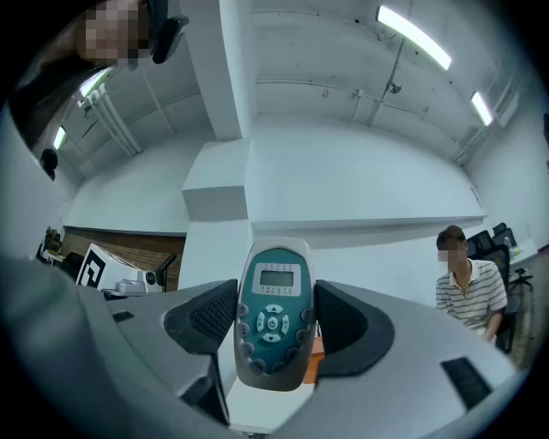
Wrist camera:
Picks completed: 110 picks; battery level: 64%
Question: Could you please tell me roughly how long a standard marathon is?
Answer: A standard marathon is about 42.2 kilometres long.

Question: what is distance of the remote control at x=273, y=315 to the camera
I need it in m.
Answer: Around 0.074 meters.

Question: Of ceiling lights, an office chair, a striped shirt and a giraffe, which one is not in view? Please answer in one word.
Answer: Giraffe

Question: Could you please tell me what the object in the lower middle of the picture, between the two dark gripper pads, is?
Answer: It is a teal and grey remote control with a small screen.

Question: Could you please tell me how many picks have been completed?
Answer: 110 picks have been completed.

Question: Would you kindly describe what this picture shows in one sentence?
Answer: A gripper's dark pads are on either side of a teal and grey remote control in a white-walled room with ceiling lights, where a person in a striped shirt sits on the right.

Question: Between the spot at pixel x=296, y=152 and the remote control at x=273, y=315, what's the distance? I need it in m.
Answer: Around 1.236 meters.

